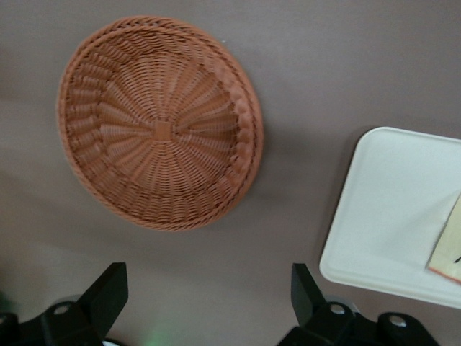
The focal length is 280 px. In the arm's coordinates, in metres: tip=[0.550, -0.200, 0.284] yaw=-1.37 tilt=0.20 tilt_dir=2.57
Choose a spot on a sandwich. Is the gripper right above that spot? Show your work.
Sandwich: at (448, 252)
Going straight down, the gripper lands at: (245, 164)
Offset right in the picture ≈ 0.314 m
Offset up in the picture ≈ -0.149 m
Picture right, in the arm's axes = (cos(yaw), sin(yaw)) = (cos(-1.37), sin(-1.37)) = (0.199, -0.980)
Picture up, in the arm's axes = (-sin(yaw), cos(yaw)) = (0.980, 0.199)
Move = offset right × picture right + offset up × picture up = 0.314 × (0.199, -0.980) + (-0.149) × (0.980, 0.199) = (-0.084, -0.337) m
Target = tip + move = (0.550, -0.200) + (-0.084, -0.337) = (0.466, -0.537) m
Distance to move = √((-0.084)² + (-0.337)²) = 0.347 m
Lined up (within 0.02 m)? 0.347 ≥ 0.02, so no
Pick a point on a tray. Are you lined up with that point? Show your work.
Tray: at (389, 209)
Going straight down, the gripper lands at: (245, 164)
Offset right in the picture ≈ 0.215 m
Offset up in the picture ≈ -0.080 m
Picture right, in the arm's axes = (cos(yaw), sin(yaw)) = (cos(-1.37), sin(-1.37)) = (0.199, -0.980)
Picture up, in the arm's axes = (-sin(yaw), cos(yaw)) = (0.980, 0.199)
Move = offset right × picture right + offset up × picture up = 0.215 × (0.199, -0.980) + (-0.080) × (0.980, 0.199) = (-0.036, -0.227) m
Target = tip + move = (0.550, -0.200) + (-0.036, -0.227) = (0.514, -0.427) m
Distance to move = √((-0.036)² + (-0.227)²) = 0.230 m
Lined up (within 0.02 m)? 0.230 ≥ 0.02, so no
